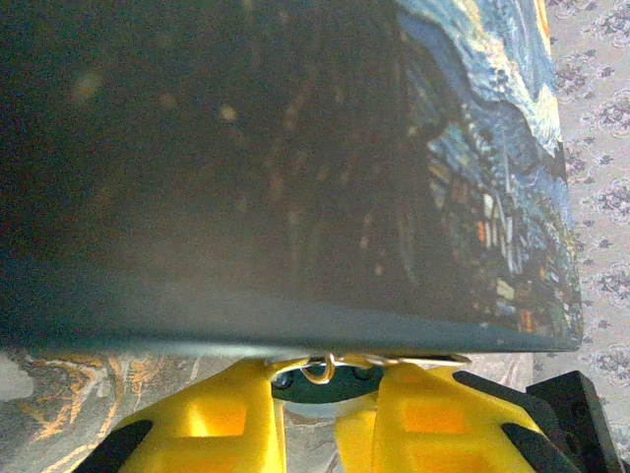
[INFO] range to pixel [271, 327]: 5 cm
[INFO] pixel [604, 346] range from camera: 52 cm
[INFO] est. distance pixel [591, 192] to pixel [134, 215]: 62 cm
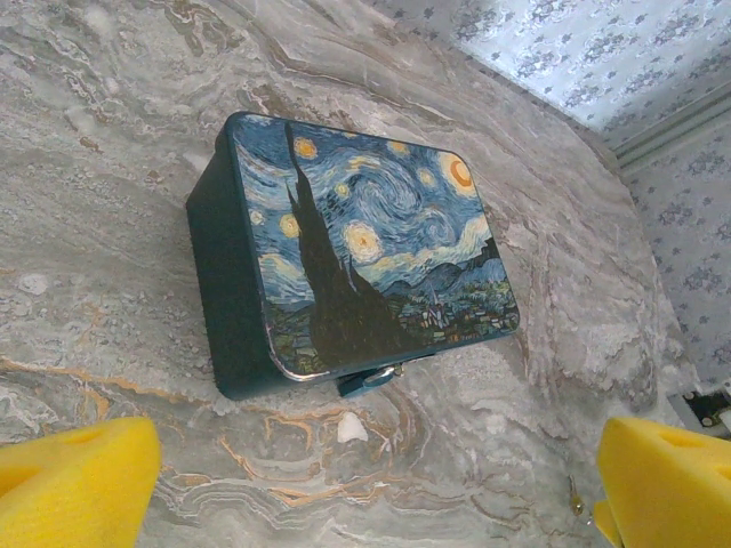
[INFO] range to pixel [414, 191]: 26 cm
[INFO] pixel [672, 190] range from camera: 73 cm
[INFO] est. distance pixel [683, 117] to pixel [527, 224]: 44 cm
